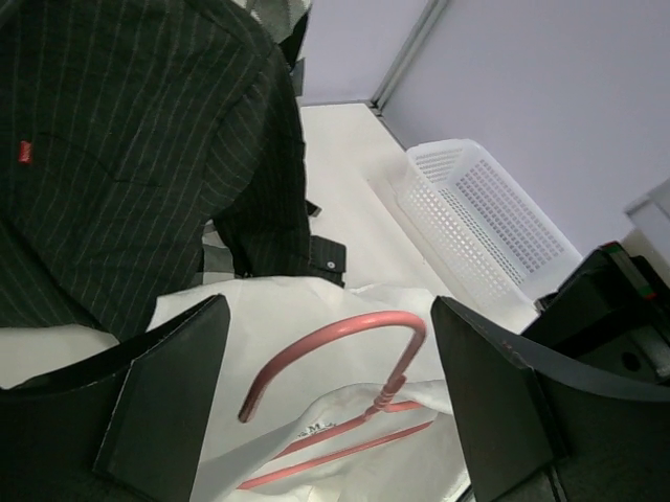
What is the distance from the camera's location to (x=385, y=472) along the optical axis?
25.3cm

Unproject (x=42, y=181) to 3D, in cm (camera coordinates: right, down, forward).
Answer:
(-24.7, -6.2, 33.9)

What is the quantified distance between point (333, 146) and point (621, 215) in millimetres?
545

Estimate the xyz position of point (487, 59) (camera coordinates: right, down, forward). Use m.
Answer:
(0.301, -0.392, 0.809)

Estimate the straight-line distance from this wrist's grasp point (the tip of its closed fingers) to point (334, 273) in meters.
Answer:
0.471

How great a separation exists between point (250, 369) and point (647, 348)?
37.1 cm

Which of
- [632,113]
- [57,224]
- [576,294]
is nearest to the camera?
[576,294]

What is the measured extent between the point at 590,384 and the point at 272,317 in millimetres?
409

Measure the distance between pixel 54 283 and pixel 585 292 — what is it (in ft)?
1.471

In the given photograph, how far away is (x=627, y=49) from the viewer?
0.650 meters

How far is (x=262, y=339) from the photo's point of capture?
17.87 inches

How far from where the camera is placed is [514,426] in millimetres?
85

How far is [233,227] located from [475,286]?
1.407ft

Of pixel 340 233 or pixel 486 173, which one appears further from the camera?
pixel 486 173

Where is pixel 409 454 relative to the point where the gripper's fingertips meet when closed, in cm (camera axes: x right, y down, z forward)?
(4.6, 10.0, 9.3)

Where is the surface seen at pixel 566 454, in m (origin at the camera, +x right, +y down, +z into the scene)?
(0.038, 0.033, 0.067)

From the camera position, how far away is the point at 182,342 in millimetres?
105

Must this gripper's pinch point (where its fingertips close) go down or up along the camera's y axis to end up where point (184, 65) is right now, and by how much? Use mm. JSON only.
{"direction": "up", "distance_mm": 150}

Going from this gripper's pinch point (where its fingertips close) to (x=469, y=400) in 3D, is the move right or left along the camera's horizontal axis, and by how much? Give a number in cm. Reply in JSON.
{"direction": "right", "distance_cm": 3.9}

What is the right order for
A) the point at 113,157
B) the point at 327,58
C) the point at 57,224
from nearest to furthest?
the point at 113,157 → the point at 57,224 → the point at 327,58

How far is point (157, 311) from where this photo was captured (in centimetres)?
38.3

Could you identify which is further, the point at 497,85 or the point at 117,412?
the point at 497,85

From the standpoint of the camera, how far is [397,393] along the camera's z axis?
7.26 inches

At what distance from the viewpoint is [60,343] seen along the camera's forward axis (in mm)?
419

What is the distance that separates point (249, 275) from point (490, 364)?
0.456 meters

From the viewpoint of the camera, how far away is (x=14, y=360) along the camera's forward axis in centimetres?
39.4

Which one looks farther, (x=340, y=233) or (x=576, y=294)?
(x=340, y=233)
